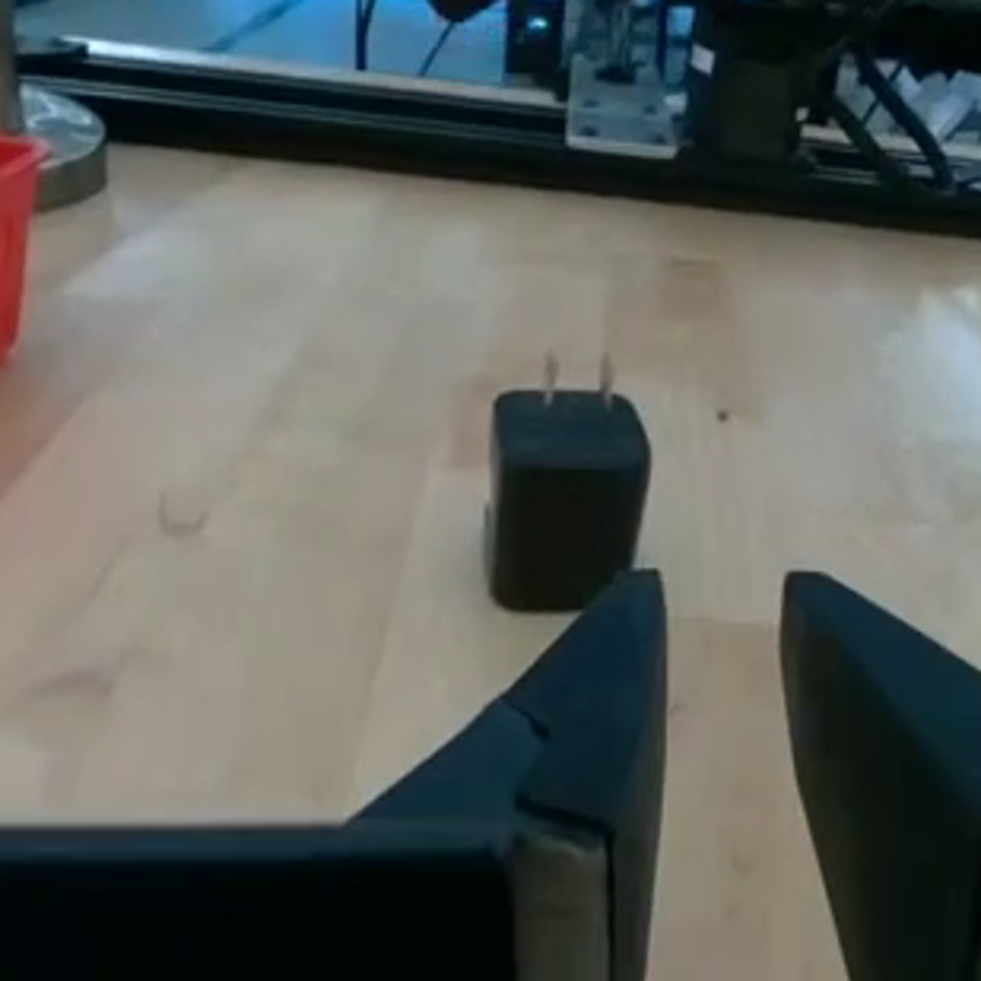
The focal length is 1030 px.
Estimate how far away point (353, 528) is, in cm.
24.0
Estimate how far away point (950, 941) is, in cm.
6.4
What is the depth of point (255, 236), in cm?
38.0
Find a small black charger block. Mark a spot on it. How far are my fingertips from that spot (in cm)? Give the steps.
Where the fingertips would meet: pixel (719, 606), depth ≈ 11.0 cm
Small black charger block: pixel (569, 493), depth ≈ 20.5 cm
Forward = object depth - fingertip depth = 20.5 - 11.0 = 9.5 cm
Right of the fingertips ≈ -2.1 cm
Down from the fingertips ≈ -0.6 cm
Distance = sqrt(forward^2 + right^2 + down^2) = sqrt(9.5^2 + (-2.1)^2 + (-0.6)^2) = 9.7 cm
